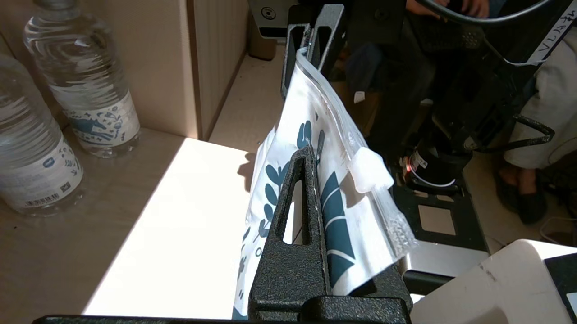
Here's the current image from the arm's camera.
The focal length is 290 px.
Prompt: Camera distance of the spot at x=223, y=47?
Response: 135 centimeters

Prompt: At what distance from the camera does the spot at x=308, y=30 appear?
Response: 20 centimeters

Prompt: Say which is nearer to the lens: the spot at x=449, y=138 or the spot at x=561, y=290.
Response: the spot at x=561, y=290

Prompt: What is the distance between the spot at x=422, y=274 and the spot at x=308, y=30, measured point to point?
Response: 39 centimeters

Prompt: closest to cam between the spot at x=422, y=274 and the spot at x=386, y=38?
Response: the spot at x=386, y=38

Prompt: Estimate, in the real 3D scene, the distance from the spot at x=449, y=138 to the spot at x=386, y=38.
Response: 33 centimeters

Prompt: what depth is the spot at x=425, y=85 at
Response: 118 centimeters

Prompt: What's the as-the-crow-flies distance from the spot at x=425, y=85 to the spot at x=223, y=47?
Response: 90 centimeters

